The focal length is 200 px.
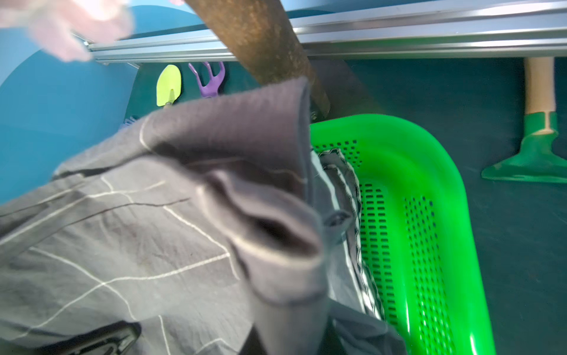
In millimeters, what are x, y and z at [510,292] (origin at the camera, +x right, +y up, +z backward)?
(211, -104, -183)

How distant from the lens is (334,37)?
240 mm

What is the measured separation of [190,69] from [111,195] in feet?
1.473

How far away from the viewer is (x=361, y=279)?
198 mm

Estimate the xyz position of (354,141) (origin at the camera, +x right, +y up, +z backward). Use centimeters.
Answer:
(7.0, 2.7, -19.1)

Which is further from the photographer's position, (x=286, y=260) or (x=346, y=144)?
(x=346, y=144)

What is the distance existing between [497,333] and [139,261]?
29.8 cm

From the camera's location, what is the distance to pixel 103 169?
8.0 cm

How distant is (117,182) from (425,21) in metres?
0.283

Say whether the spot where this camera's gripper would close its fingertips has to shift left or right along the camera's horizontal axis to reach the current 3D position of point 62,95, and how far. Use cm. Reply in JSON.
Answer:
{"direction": "left", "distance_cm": 51.1}

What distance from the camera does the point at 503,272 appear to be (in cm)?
18.7

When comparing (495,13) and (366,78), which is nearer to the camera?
(495,13)

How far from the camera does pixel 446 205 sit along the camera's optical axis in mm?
145

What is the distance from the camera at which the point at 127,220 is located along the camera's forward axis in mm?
87

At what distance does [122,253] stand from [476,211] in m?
0.294

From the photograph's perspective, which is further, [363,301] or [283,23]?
[363,301]

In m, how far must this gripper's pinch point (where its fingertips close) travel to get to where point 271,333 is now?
0.040

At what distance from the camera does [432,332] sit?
17.1 centimetres

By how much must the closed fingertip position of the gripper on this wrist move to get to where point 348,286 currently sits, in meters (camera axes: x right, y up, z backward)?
(0.065, -0.056, -0.103)

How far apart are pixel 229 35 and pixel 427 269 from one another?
232mm

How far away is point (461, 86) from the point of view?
224mm

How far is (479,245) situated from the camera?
0.197m

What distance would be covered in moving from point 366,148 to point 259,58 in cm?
12.4

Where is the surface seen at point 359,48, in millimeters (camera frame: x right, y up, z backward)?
(92, 137, -237)

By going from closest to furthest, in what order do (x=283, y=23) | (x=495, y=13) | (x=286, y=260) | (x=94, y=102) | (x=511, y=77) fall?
(x=286, y=260) → (x=283, y=23) → (x=495, y=13) → (x=511, y=77) → (x=94, y=102)

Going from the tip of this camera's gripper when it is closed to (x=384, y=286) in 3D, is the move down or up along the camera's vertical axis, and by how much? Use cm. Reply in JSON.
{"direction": "down", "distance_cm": 6.9}

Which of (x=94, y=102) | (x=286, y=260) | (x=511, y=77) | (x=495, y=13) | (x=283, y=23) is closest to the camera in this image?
(x=286, y=260)
